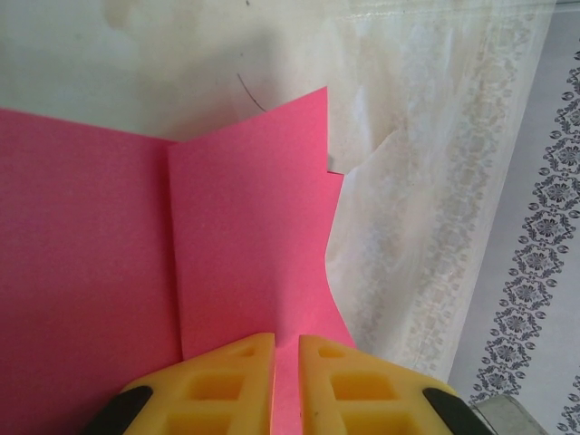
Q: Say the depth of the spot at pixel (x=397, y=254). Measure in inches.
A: The spot at pixel (x=397, y=254) sits 7 inches from the camera.
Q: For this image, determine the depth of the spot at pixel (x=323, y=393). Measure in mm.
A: The spot at pixel (x=323, y=393) lies at roughly 62 millimetres from the camera.
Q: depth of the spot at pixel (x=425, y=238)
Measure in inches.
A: Along the camera's viewing axis, the spot at pixel (x=425, y=238) is 9 inches out.
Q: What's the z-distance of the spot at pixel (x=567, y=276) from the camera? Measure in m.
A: The distance from the camera to the spot at pixel (x=567, y=276) is 0.59 metres.
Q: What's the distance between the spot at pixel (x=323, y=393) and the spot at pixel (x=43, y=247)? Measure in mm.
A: A straight line from the spot at pixel (x=323, y=393) to the spot at pixel (x=43, y=247) would be 50 millimetres long.
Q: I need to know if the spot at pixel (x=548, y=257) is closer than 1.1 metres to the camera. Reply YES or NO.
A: YES
